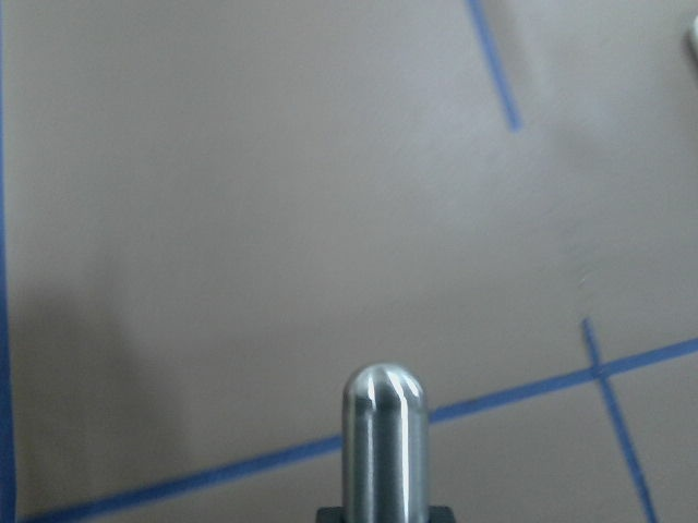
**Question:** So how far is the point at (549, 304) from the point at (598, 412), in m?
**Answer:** 0.084 m.

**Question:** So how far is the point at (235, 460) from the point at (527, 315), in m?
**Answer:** 0.231 m.

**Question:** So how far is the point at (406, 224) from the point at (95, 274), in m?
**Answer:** 0.224 m.

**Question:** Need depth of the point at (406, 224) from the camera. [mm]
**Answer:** 391 mm.

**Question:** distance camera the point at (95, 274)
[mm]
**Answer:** 345 mm.

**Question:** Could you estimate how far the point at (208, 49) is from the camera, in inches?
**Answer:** 16.2 in.

